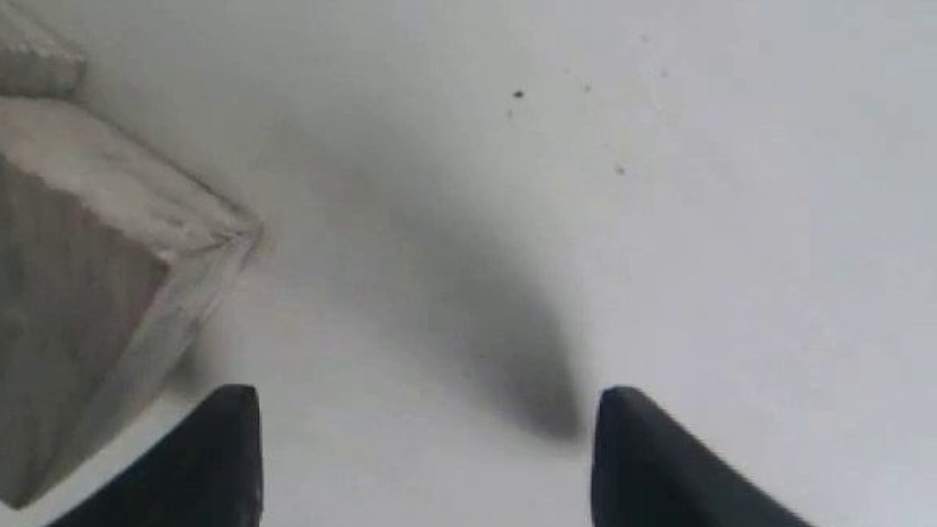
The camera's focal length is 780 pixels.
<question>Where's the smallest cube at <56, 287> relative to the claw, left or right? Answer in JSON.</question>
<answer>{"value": "left"}</answer>
